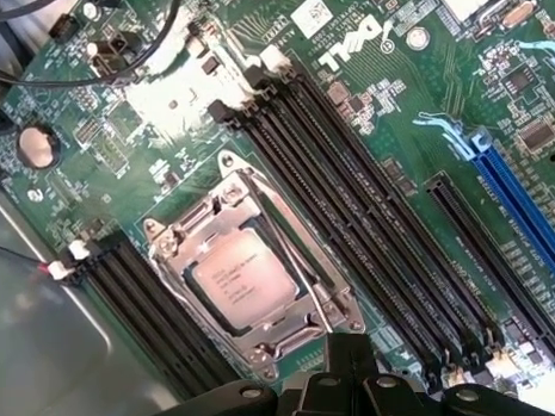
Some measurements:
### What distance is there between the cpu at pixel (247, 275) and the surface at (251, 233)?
About 2.1cm.

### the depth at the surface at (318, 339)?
About 22.4cm.

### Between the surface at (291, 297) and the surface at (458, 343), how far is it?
About 7.6cm.

